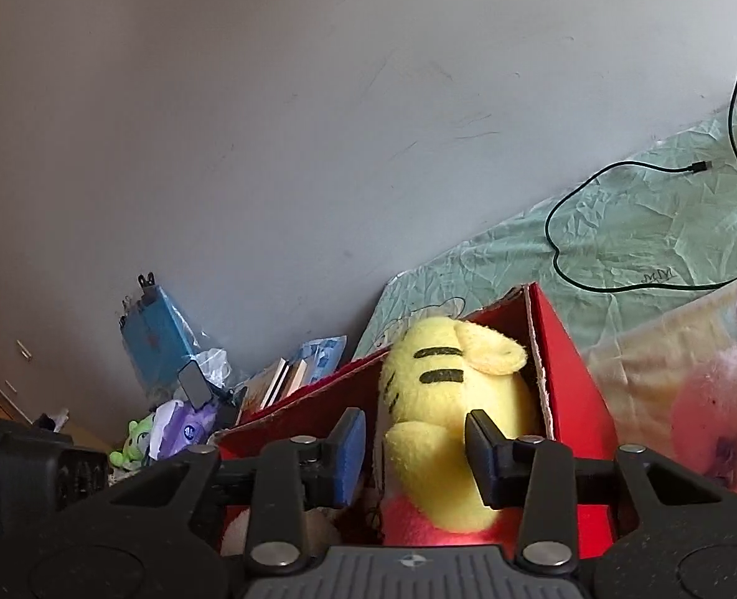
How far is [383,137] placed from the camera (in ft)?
2.021

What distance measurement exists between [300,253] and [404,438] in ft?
2.160

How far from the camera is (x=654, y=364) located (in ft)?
0.919

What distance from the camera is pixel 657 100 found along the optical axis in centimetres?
46.8

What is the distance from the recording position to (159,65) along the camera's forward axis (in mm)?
628

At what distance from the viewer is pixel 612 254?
410mm

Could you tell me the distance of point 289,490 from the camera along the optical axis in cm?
7.6

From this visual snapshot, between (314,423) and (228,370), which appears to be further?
(228,370)

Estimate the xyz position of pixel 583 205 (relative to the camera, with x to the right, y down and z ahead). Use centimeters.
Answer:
(26.0, -11.6, 51.7)

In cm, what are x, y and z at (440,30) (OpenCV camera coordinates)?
(8.2, -33.6, 50.7)

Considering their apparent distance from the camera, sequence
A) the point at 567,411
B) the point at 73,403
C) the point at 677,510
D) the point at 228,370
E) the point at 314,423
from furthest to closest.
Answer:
the point at 73,403, the point at 228,370, the point at 314,423, the point at 567,411, the point at 677,510

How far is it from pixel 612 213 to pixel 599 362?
223 millimetres

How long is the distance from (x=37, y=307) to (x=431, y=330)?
4.737 feet

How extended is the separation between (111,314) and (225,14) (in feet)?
2.600

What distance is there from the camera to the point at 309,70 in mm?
583

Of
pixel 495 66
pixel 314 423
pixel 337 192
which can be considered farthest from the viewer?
pixel 337 192

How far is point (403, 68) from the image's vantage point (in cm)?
55.0

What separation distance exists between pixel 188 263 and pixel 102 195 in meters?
0.244

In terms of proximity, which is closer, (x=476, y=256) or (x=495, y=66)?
(x=495, y=66)

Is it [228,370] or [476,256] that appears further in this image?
[228,370]

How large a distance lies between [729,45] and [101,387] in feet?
5.628

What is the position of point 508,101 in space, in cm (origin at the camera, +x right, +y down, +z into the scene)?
(17.4, -25.4, 53.7)

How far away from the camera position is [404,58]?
54.0 cm
